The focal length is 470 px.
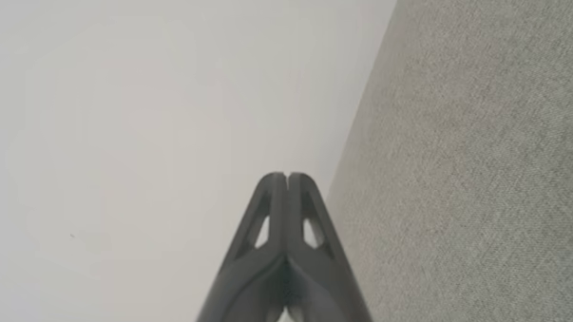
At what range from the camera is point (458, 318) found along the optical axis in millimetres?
223

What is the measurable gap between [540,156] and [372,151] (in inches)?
6.83

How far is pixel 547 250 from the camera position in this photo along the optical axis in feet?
0.58

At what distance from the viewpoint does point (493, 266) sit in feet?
0.67

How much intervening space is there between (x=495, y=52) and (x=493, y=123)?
34 millimetres

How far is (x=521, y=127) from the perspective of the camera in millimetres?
193

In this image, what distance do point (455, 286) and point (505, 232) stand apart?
1.70 inches

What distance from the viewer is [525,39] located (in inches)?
7.70

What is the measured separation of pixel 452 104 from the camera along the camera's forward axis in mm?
245

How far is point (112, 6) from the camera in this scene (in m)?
0.49

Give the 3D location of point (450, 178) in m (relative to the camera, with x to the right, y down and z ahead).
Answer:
(0.083, 0.008, 0.239)

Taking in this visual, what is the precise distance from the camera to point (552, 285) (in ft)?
0.57

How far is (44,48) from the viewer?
0.50m

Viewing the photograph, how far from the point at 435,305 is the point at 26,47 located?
1.571ft

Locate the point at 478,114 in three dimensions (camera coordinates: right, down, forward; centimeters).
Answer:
(9.1, -2.2, 22.2)

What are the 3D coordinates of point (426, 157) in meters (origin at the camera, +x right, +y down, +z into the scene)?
(0.078, -0.002, 0.266)
